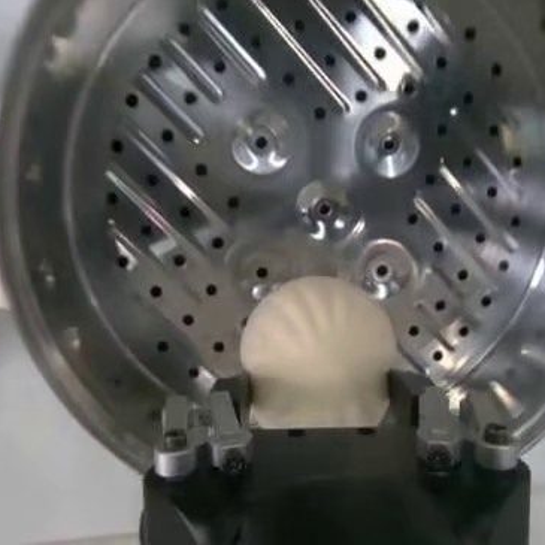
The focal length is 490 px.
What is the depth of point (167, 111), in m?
0.260
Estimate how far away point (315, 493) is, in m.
0.141
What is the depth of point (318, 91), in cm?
26.7
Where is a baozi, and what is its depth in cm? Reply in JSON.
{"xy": [320, 347], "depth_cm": 23.2}
